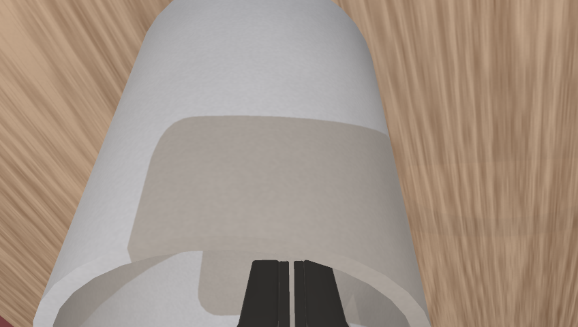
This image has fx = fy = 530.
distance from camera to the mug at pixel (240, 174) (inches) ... 3.1
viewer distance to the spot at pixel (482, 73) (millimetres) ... 150
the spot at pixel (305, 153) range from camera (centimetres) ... 8.5
